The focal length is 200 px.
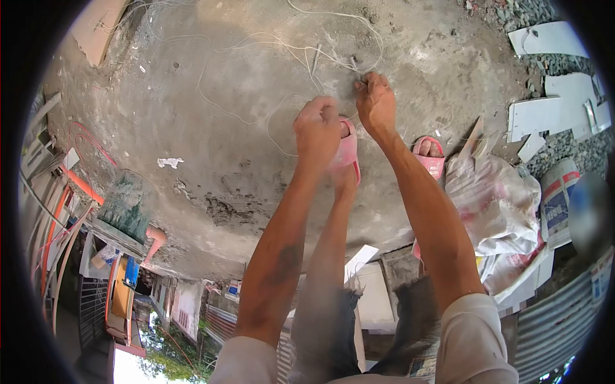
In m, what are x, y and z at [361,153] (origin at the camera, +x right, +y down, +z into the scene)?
(0.115, -0.113, 0.529)

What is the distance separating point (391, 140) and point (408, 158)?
0.039 metres

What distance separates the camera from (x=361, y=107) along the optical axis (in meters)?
0.315

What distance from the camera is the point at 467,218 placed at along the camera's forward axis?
50.9 centimetres

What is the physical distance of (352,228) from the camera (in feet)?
2.768

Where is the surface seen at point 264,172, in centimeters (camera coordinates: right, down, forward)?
(-17.3, -7.1, 59.9)

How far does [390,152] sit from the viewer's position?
283 millimetres

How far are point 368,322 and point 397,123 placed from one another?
1529mm

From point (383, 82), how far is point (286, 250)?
320 mm

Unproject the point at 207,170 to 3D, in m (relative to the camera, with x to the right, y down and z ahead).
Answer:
(-0.384, -0.082, 0.593)

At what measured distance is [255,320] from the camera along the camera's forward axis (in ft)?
0.668

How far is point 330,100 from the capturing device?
0.307 meters

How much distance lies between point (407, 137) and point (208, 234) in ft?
3.958

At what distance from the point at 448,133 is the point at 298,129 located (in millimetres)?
422

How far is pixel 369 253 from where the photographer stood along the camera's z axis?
0.971 metres

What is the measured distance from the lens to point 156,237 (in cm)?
107.0

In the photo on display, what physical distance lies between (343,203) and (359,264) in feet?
2.214

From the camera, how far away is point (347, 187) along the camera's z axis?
48.8 cm
